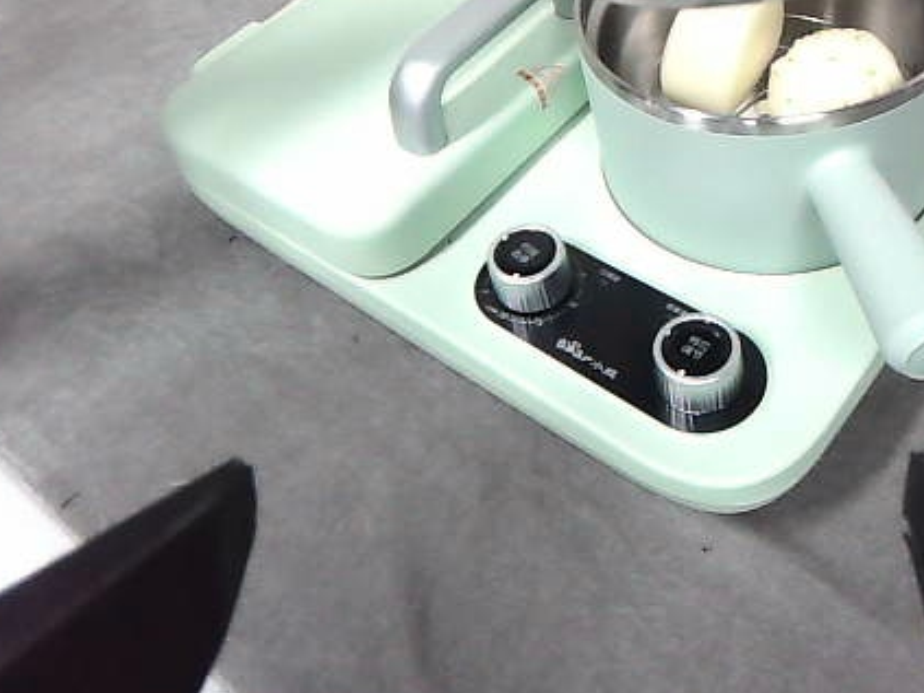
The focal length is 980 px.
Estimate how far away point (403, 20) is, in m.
0.491
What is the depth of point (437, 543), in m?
0.407
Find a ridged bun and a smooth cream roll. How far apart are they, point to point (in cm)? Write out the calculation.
Ridged bun: pixel (839, 68), depth ≈ 38.5 cm
Smooth cream roll: pixel (719, 53), depth ≈ 40.2 cm
Difference in the image plane ≈ 4.5 cm
Depth difference = 40.2 - 38.5 = 1.7 cm
Straight-line distance = √(difference in the image plane² + depth difference²) = √(4.5² + 1.7²) = 4.8 cm
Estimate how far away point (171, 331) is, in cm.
50.1
